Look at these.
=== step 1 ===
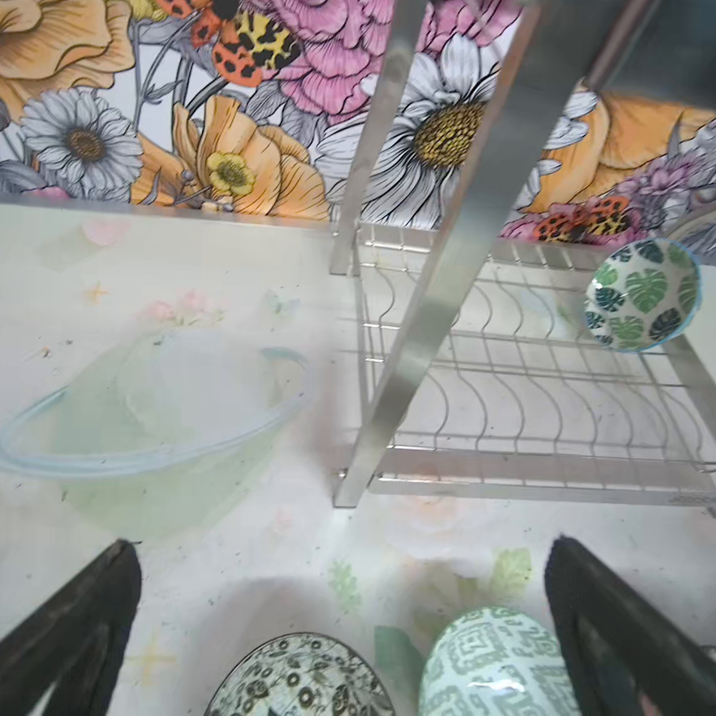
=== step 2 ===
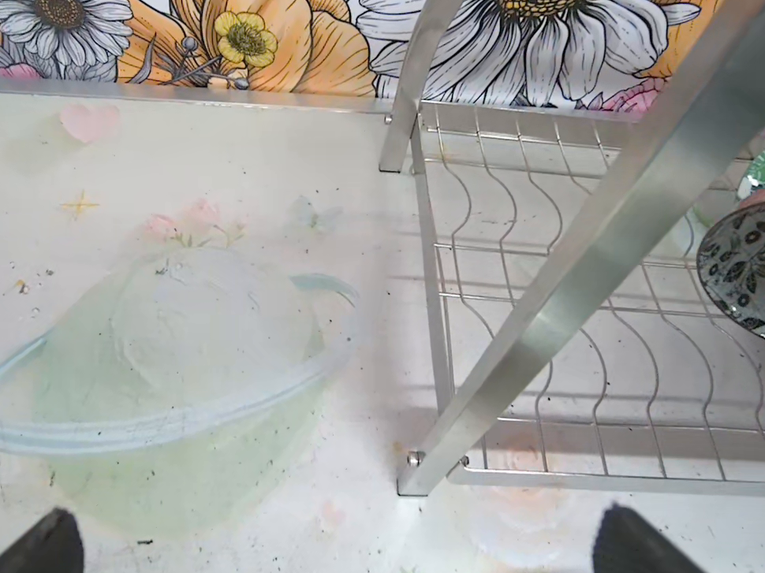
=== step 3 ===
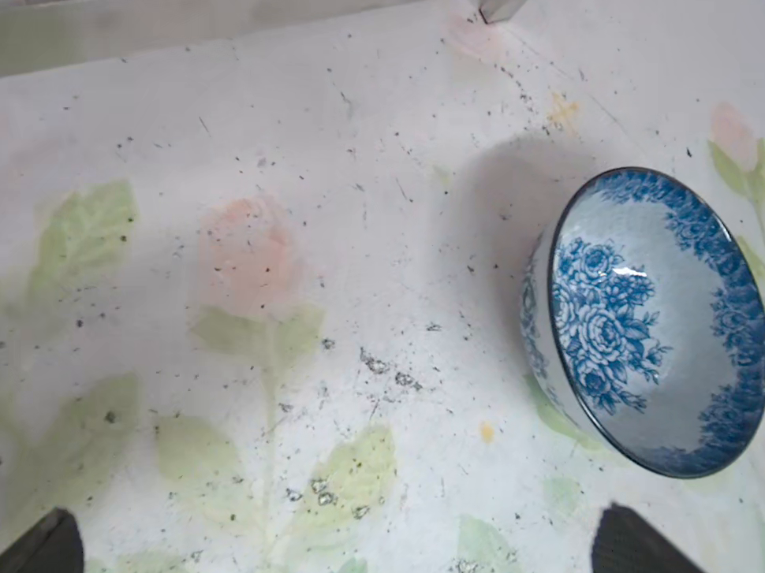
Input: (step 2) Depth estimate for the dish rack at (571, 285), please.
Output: About 158 mm
